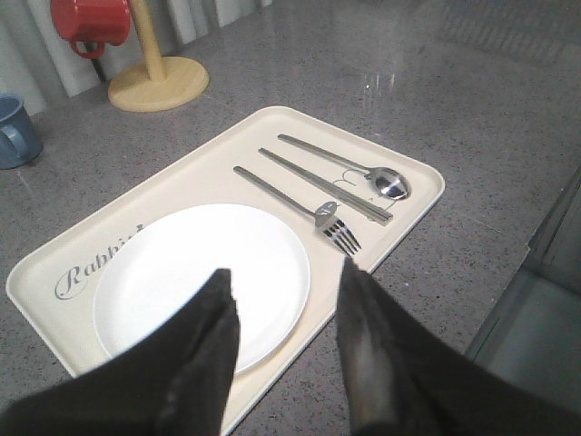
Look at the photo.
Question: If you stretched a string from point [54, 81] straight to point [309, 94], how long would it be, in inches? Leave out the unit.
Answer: 14.9

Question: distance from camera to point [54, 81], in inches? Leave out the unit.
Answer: 26.1

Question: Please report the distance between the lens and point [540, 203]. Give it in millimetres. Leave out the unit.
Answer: 453

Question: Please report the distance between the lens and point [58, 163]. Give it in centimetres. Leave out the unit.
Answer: 55.7

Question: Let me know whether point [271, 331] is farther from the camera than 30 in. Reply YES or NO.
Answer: NO

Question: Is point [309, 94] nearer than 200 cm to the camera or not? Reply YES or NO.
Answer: YES

